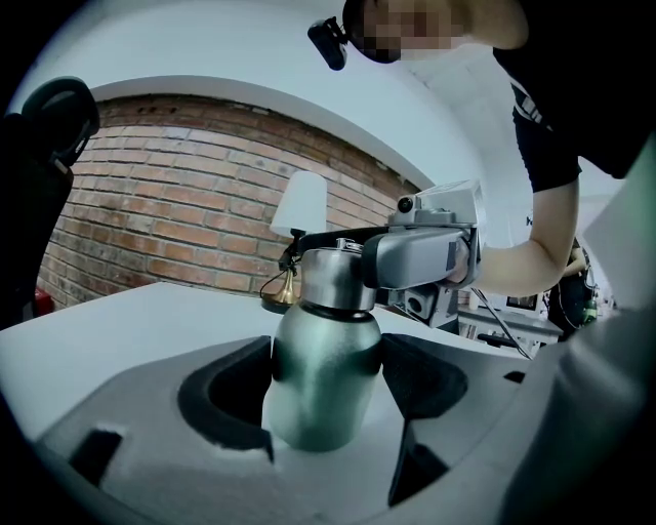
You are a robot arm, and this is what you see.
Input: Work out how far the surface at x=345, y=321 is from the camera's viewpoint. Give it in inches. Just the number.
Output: 2.7
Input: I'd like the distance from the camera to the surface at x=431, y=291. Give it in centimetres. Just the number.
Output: 13.2
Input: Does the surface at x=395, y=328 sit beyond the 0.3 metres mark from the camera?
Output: yes
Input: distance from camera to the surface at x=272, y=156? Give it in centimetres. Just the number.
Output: 48.1
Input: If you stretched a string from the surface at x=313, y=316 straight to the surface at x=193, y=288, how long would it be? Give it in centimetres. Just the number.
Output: 49.8
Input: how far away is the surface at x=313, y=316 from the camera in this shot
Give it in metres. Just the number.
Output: 0.070
